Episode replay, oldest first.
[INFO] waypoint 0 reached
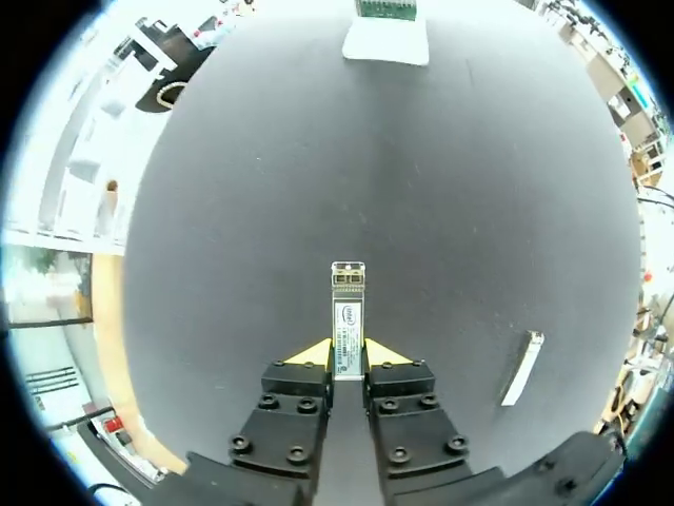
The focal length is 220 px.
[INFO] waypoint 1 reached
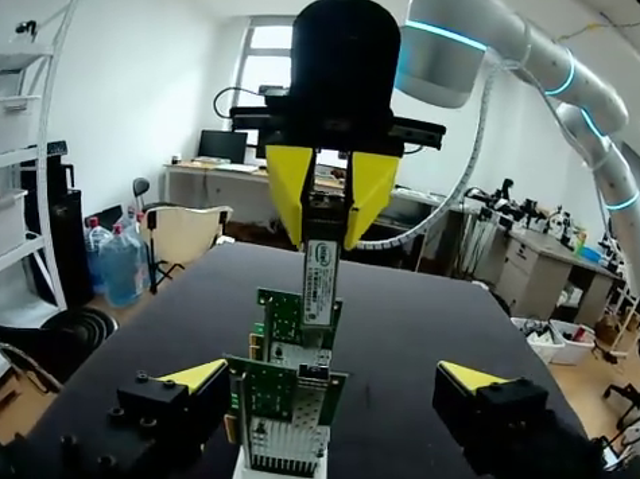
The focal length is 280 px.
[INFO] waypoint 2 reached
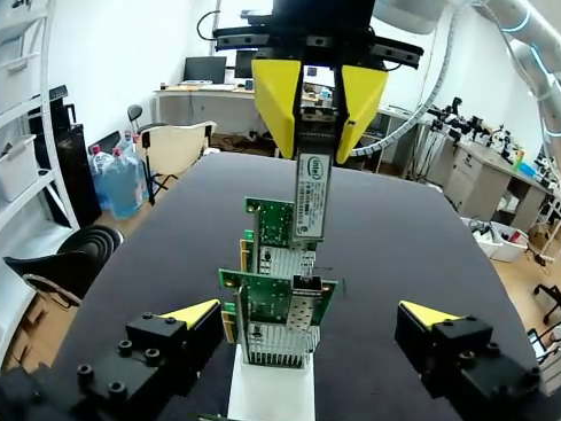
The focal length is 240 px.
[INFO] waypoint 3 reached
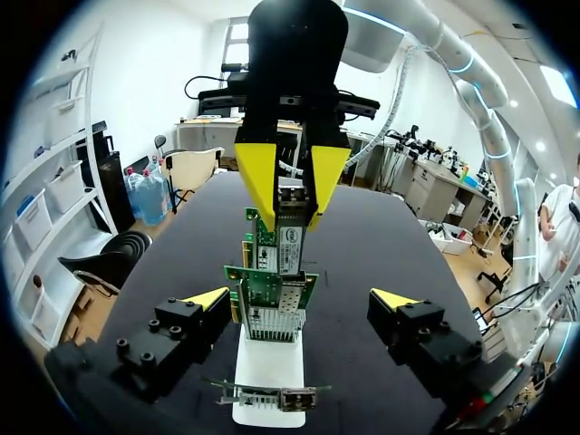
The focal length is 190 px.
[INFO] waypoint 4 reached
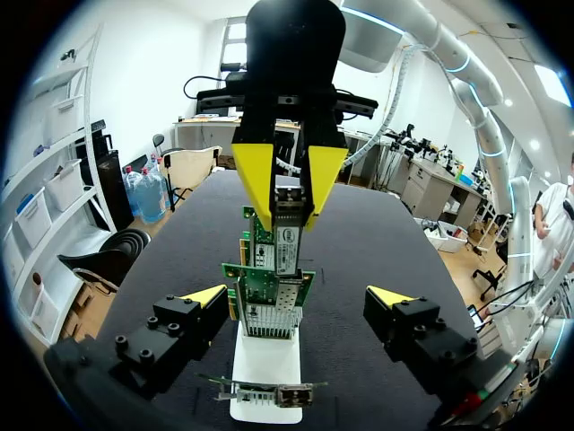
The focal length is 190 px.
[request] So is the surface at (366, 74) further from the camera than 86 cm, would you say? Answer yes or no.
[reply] Yes.
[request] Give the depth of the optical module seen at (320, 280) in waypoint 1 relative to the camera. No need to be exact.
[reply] Approx. 13 cm.
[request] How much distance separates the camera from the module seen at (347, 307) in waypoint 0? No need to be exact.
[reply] Approx. 10 cm.
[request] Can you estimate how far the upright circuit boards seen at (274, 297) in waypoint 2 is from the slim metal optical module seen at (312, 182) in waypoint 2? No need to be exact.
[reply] Approx. 7 cm.
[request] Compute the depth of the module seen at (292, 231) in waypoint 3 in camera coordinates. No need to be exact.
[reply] Approx. 11 cm.
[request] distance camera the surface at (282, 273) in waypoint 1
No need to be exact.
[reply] Approx. 56 cm.
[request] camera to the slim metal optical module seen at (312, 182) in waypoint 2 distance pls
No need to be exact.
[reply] Approx. 12 cm.
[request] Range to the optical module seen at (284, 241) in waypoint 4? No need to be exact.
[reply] Approx. 11 cm.
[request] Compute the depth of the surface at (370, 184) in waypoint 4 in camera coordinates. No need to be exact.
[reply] Approx. 270 cm.
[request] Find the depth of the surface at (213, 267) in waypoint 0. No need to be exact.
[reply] Approx. 14 cm.
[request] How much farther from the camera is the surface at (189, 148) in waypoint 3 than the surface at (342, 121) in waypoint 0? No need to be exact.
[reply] 238 cm.
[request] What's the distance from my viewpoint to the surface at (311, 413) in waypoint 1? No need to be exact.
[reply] Approx. 14 cm.
